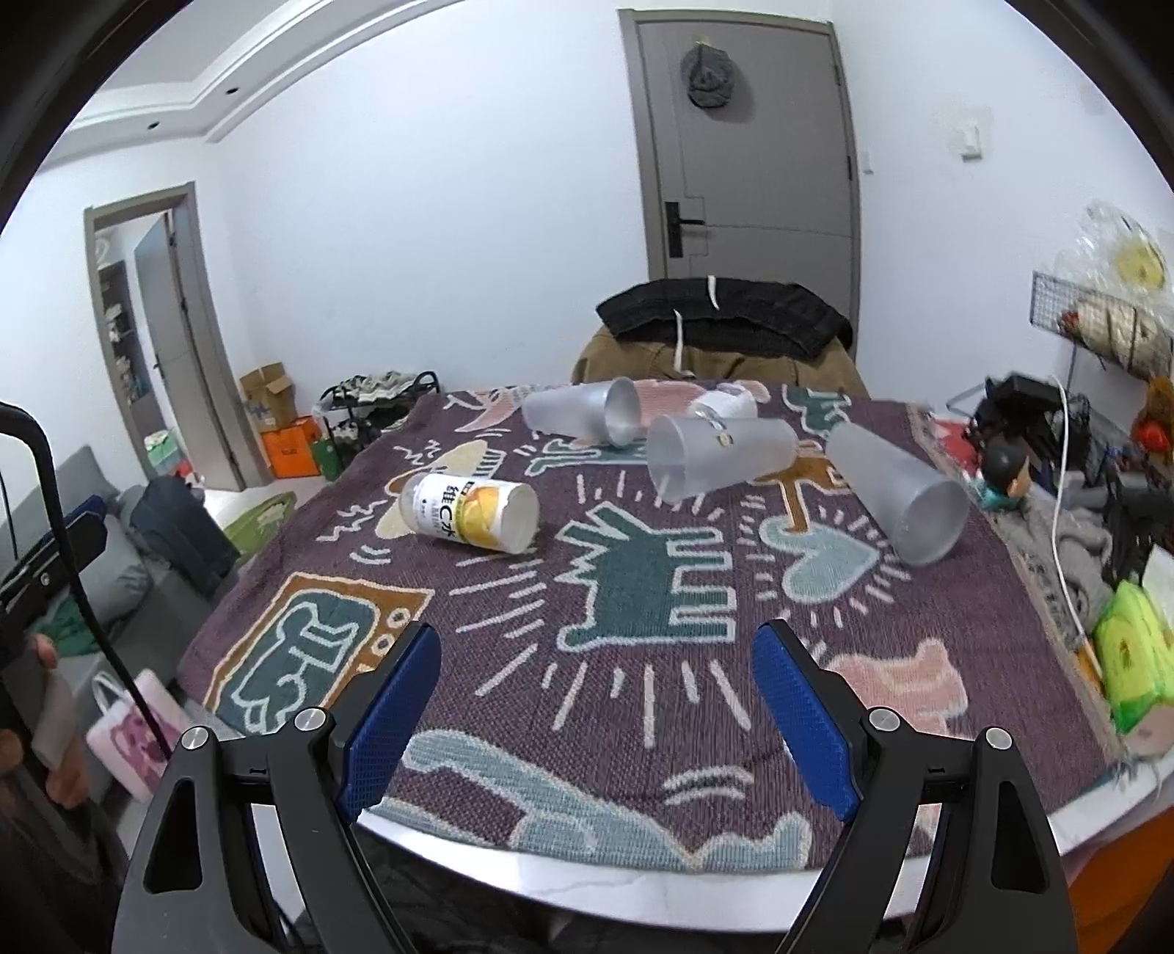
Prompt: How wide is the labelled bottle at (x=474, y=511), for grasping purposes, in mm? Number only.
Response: 59

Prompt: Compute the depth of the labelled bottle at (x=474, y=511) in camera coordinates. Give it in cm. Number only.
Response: 37.8

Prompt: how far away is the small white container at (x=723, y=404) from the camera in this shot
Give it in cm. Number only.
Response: 49.9

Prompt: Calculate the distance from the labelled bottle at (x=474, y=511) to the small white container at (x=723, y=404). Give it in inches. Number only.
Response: 12.0

